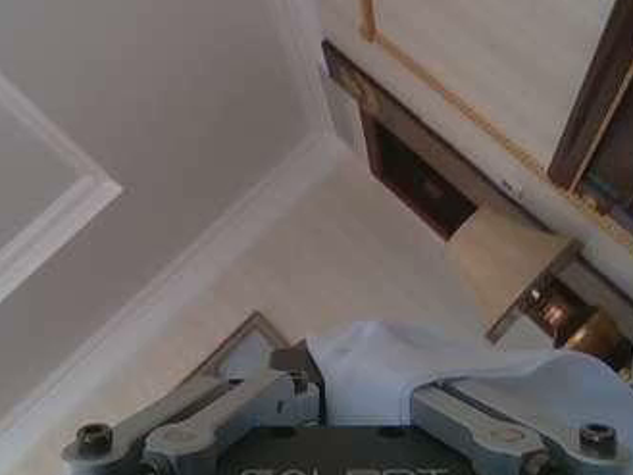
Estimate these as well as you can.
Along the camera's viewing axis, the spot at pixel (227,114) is 3.3 m out.
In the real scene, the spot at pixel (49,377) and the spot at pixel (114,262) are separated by 0.8 m, point to point.
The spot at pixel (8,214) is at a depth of 2.9 m.
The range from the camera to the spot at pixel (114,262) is 3.5 m.
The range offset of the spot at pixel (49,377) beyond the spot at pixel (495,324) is 1.4 m.
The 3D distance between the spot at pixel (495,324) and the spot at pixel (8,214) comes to 1.9 m.
